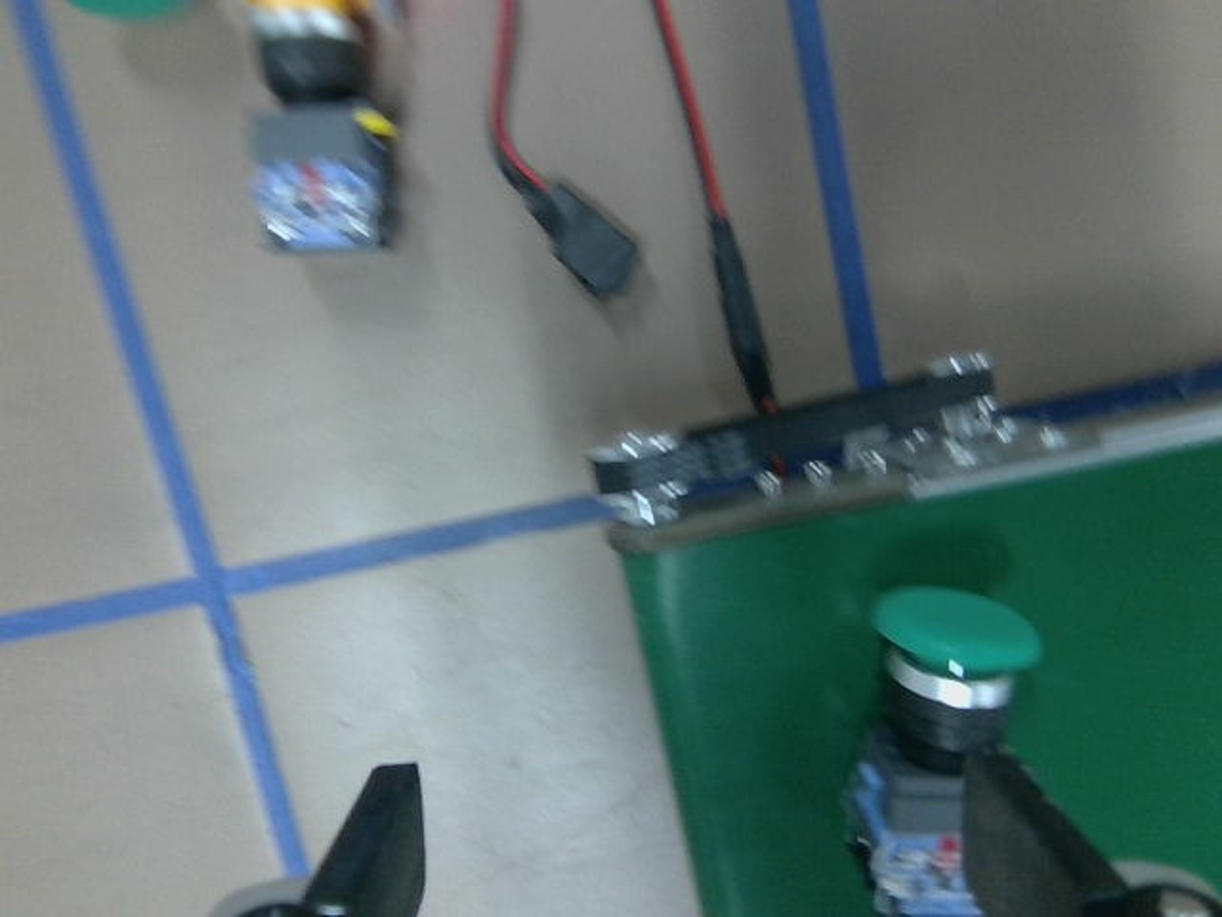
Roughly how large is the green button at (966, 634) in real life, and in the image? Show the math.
True size ≈ 4.2 cm
Edge pixels: (874, 620), (1038, 646)
Apparent size = sqrt((1038 - 874)^2 + (646 - 620)^2) = 166 px
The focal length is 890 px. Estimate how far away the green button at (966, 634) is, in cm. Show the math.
Depth = focal length * true size / apparent size = 890 * 4.2 / 166 = 22.5 cm
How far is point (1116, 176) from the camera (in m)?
0.292
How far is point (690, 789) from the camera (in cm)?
24.9
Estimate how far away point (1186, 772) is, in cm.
24.8
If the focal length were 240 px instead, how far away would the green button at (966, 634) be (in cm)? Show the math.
Depth = focal length * true size / apparent size = 240 * 4.2 / 166 = 6.1 cm
